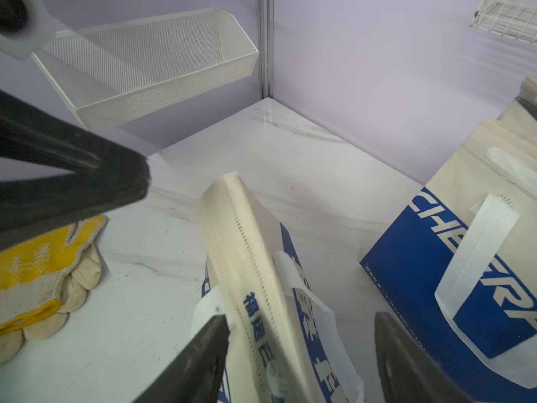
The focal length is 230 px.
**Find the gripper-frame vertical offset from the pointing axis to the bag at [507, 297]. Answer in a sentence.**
The up/down move of the end effector in its own frame that lines it up with the bag at [507, 297] is 0.079 metres down.

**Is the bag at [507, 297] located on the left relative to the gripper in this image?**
No

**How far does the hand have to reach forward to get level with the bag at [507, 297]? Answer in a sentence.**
The along-axis distance from the fingertips to the bag at [507, 297] works out to 0.083 metres.

